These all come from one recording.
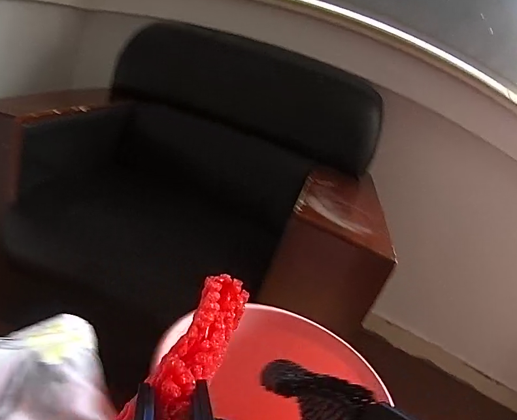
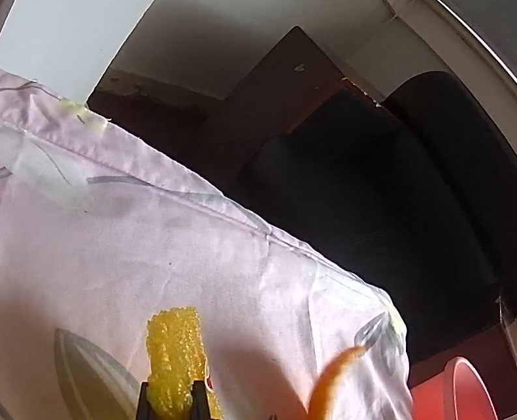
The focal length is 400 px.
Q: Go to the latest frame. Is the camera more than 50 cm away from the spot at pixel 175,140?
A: Yes
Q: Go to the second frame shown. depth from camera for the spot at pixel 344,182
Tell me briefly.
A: Estimated at 98.4 cm.
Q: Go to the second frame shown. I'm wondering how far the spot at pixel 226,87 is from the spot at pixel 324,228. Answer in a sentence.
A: I get 87.8 cm.
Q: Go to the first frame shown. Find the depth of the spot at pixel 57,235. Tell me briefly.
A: Maybe 71.2 cm.
